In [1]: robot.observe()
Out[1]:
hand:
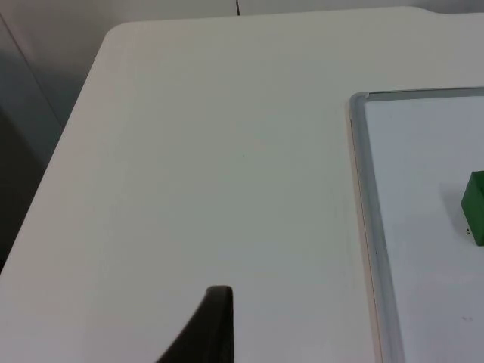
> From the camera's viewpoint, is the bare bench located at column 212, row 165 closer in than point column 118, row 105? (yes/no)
yes
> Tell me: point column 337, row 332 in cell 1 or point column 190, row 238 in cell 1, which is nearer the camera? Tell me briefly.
point column 337, row 332 in cell 1
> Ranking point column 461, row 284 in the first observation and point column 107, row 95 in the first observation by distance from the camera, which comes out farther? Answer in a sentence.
Point column 107, row 95 in the first observation is deeper.
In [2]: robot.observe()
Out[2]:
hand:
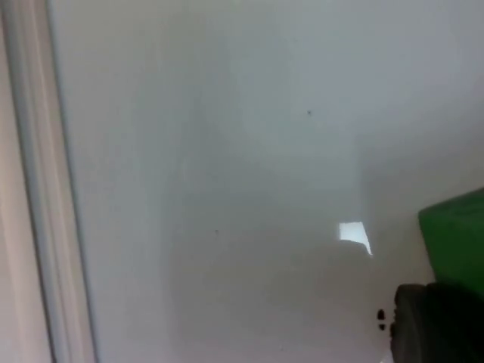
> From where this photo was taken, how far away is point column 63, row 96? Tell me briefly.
About 121 mm.
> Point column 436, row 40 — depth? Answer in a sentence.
The depth is 133 mm.
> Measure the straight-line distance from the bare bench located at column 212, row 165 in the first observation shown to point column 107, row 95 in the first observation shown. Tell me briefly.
Around 202 mm, point to point.
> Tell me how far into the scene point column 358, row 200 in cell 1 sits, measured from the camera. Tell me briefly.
475 mm, roughly.
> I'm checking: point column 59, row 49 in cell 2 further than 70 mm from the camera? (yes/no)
yes
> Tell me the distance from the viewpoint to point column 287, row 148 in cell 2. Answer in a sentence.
It's roughly 129 mm from the lens.
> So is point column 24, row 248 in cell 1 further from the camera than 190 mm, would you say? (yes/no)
yes
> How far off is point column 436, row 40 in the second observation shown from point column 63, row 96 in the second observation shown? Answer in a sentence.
That's roughly 103 mm.
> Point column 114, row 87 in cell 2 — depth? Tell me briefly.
123 mm or so.
